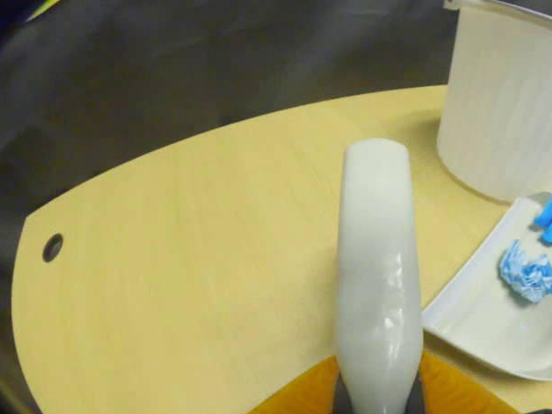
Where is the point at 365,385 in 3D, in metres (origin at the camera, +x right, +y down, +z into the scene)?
(0.028, 0.078, 0.088)

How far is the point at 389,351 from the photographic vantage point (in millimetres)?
90

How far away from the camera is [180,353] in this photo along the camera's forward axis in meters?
0.25

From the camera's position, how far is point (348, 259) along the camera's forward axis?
4.62 inches

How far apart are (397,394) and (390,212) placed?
0.292ft

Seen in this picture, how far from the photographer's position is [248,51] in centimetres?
40.6

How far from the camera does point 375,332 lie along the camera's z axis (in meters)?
0.10

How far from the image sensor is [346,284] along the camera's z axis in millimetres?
113

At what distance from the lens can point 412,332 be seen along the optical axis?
0.307 ft

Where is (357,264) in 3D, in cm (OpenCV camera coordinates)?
(3.3, 2.7, 11.4)

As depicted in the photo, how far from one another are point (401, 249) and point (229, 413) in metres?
0.23

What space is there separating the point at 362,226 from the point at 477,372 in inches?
8.21

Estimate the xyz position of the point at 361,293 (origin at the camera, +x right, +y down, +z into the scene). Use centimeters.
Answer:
(3.2, 3.9, 10.6)

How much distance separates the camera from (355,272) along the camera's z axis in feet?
0.37

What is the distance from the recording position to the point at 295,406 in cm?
8.6

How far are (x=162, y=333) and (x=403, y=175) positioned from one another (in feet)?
0.93

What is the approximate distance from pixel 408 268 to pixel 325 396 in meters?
0.07
